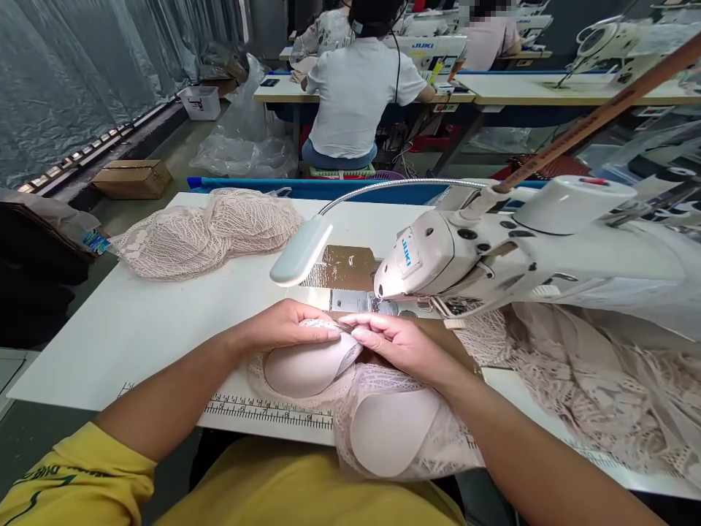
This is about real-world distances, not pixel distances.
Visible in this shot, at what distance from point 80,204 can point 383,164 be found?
2376 mm

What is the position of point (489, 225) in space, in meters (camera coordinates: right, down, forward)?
(0.100, -0.038, 0.206)

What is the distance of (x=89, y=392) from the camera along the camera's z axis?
19.3 cm

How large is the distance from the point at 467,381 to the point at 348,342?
11.6 cm

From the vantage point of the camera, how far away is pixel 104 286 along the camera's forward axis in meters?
0.28

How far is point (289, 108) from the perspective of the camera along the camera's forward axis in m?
1.28

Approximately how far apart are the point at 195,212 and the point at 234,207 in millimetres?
66

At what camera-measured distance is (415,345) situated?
26.1 cm

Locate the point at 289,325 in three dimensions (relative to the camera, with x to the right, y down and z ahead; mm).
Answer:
(-65, 90, 238)

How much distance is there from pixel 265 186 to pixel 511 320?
0.59 meters

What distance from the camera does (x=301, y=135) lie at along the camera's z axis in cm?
137.6

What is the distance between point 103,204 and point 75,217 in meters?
0.64

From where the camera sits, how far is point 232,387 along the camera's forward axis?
24.7 cm

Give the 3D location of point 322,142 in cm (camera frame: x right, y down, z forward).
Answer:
(-12.0, -67.9, 97.4)

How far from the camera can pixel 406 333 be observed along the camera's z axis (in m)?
0.27

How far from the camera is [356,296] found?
37.9cm

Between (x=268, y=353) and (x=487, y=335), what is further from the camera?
(x=487, y=335)

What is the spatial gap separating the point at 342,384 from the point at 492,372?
19.9cm

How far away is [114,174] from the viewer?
1280 mm
